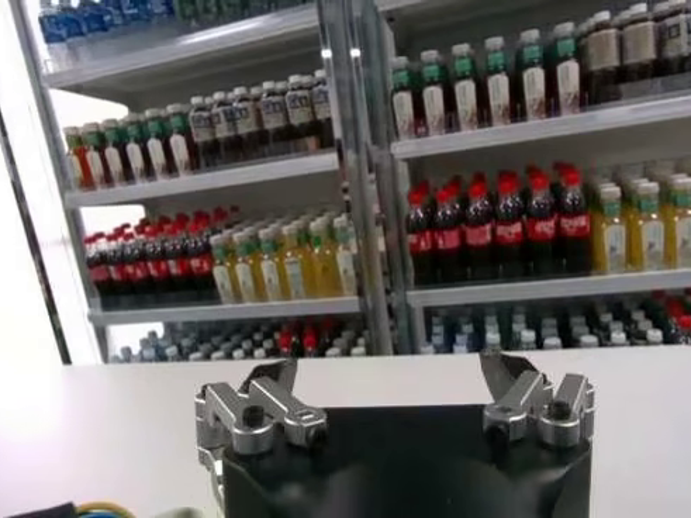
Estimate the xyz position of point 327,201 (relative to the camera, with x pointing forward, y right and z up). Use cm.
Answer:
(150.8, -5.6, 18.3)

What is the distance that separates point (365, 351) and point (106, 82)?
1116mm

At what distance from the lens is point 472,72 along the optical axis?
3.461 feet

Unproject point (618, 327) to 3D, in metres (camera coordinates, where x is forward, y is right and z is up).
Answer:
(1.057, 0.652, -0.163)

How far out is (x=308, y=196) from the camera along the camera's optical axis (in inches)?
60.08

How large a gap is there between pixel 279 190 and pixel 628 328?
3.570 ft

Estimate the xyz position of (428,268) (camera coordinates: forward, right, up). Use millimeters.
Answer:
(1129, 205, -23)

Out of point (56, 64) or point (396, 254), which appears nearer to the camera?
point (396, 254)

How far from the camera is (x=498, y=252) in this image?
1076 mm

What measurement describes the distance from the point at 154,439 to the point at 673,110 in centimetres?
108.0

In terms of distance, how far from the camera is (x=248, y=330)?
151.5 centimetres

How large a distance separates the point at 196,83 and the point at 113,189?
1.492 ft

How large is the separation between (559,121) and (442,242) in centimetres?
36.8

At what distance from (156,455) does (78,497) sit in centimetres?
7.2

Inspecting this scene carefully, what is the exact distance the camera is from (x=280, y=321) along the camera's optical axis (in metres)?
1.45

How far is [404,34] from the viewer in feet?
4.01

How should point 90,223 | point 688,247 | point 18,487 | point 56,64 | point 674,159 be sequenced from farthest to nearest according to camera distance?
point 90,223 > point 56,64 > point 674,159 > point 688,247 > point 18,487

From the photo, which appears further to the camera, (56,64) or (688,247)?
(56,64)

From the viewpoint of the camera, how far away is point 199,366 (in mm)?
690

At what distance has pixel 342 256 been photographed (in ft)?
3.89

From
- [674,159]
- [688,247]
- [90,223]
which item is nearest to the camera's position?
[688,247]

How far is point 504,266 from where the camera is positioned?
1077mm
